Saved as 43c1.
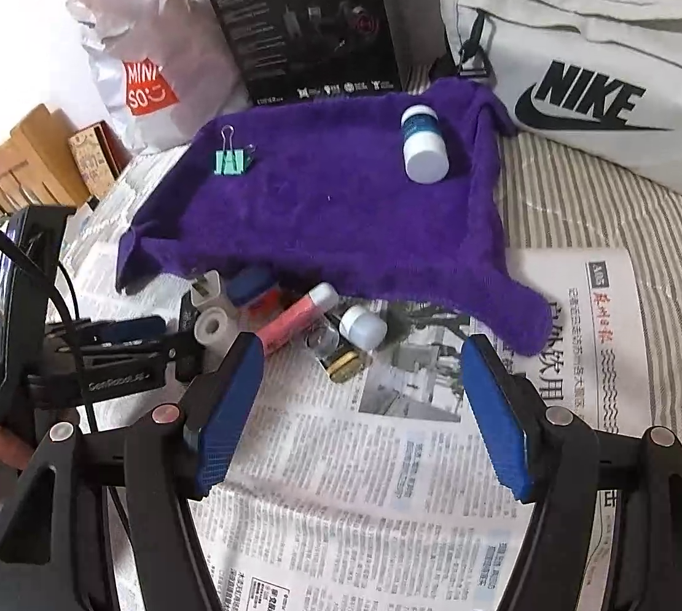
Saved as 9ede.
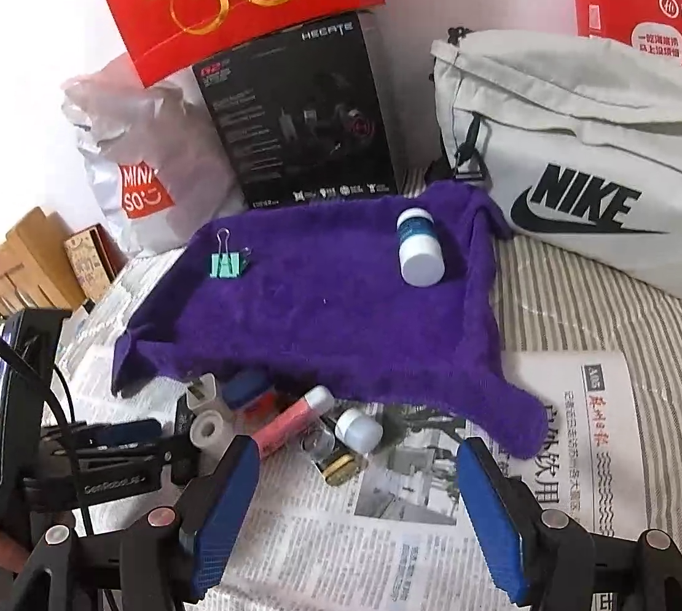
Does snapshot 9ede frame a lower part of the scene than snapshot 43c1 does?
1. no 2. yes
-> 1.
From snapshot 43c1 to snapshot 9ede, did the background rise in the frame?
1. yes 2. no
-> 2.
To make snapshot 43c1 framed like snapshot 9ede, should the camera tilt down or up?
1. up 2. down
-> 1.
